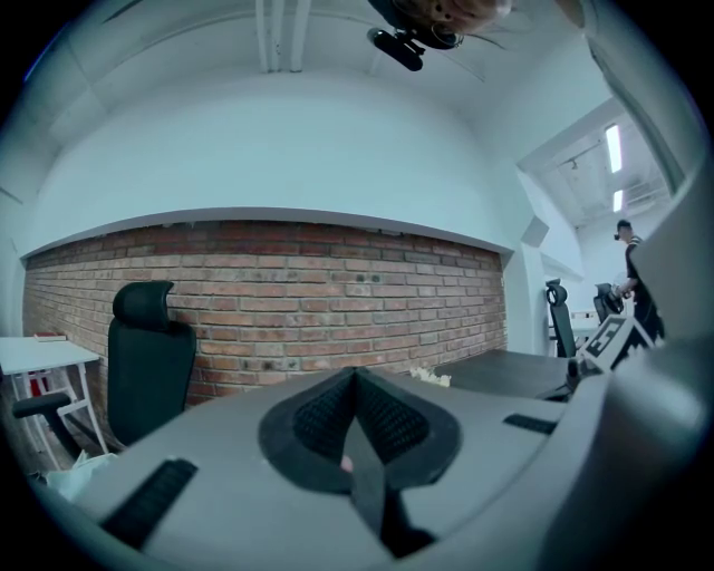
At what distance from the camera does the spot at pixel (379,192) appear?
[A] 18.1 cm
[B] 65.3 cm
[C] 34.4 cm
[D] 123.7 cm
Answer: [B] 65.3 cm
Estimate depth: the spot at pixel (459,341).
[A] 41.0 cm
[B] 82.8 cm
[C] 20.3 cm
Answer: [B] 82.8 cm
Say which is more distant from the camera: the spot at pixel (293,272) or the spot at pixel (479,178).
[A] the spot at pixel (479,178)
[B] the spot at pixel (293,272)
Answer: [A] the spot at pixel (479,178)
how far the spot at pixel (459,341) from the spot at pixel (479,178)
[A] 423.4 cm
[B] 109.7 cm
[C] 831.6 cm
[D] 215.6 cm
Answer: [B] 109.7 cm
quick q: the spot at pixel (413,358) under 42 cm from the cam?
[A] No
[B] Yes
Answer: [A] No
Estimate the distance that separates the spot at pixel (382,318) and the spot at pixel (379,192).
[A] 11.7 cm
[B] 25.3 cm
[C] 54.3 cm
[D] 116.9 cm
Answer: [C] 54.3 cm
